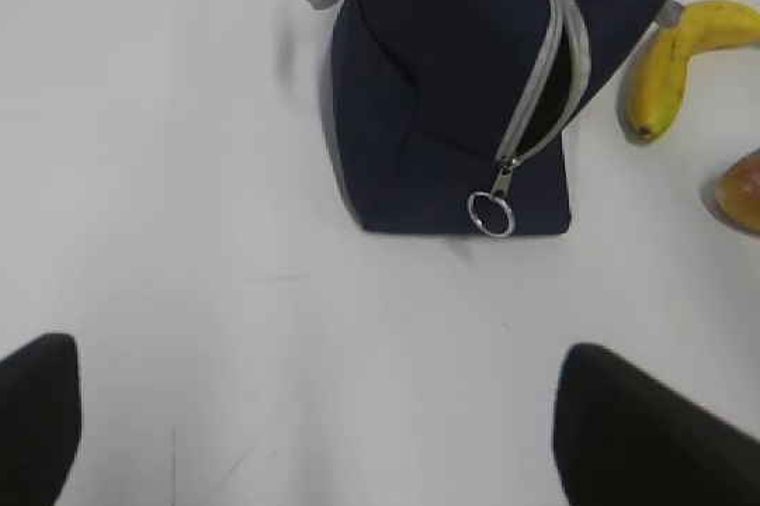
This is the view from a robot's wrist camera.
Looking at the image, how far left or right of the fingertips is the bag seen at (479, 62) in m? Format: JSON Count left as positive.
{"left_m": -0.071}
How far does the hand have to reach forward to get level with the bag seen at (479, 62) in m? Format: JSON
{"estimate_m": 0.208}
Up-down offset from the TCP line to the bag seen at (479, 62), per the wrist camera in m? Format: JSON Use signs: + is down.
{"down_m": -0.029}
